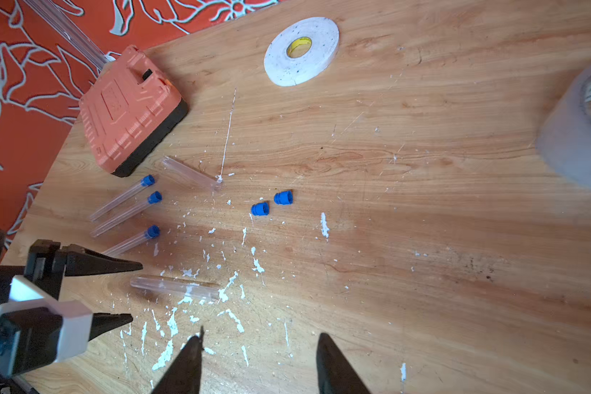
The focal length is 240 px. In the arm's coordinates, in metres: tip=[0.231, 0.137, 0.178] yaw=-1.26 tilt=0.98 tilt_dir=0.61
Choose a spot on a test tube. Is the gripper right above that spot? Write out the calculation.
Test tube: pixel (146, 181)
Spot straight below the gripper: (332, 341)
Gap right in the image ≈ -0.287 m
Gap up in the image ≈ 0.230 m
Image right, in the arm's axes = (cos(yaw), sin(yaw)) = (cos(-1.26), sin(-1.26)) = (0.306, -0.952)
Image up, in the arm's axes = (-sin(yaw), cos(yaw)) = (0.952, 0.306)
Move = gap right * image right + gap up * image up = -0.287 * (0.306, -0.952) + 0.230 * (0.952, 0.306) = (0.131, 0.344) m
New position = tip + move = (0.231, 0.137) + (0.131, 0.344) = (0.362, 0.481) m
Distance to move = sqrt(0.131^2 + 0.344^2) = 0.368 m
Lined up (within 0.02 m)? 0.368 >= 0.02, so no
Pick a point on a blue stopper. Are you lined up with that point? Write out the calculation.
Blue stopper: pixel (283, 198)
Spot straight below the gripper: (332, 341)
Gap right in the image ≈ -0.039 m
Gap up in the image ≈ 0.147 m
Image right, in the arm's axes = (cos(yaw), sin(yaw)) = (cos(-1.26), sin(-1.26)) = (0.306, -0.952)
Image up, in the arm's axes = (-sin(yaw), cos(yaw)) = (0.952, 0.306)
Move = gap right * image right + gap up * image up = -0.039 * (0.306, -0.952) + 0.147 * (0.952, 0.306) = (0.128, 0.082) m
New position = tip + move = (0.231, 0.137) + (0.128, 0.082) = (0.359, 0.219) m
Distance to move = sqrt(0.128^2 + 0.082^2) = 0.152 m
Lined up (within 0.02 m)? 0.152 >= 0.02, so no
